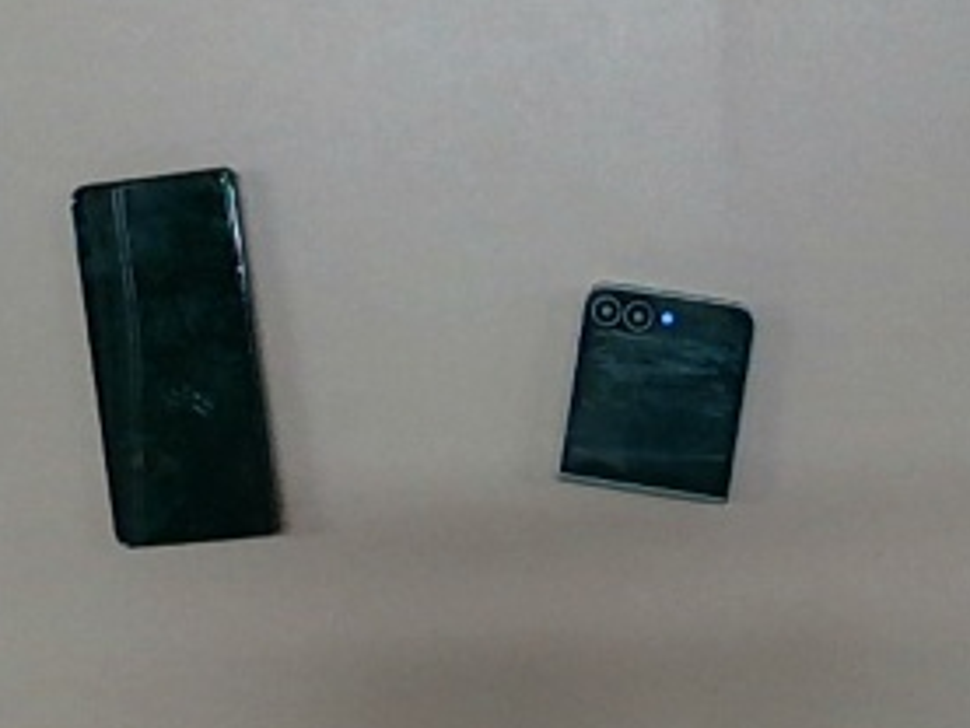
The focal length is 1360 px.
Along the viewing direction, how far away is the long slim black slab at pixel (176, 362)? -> It's 57.5 cm away.
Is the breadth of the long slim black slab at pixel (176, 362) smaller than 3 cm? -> no
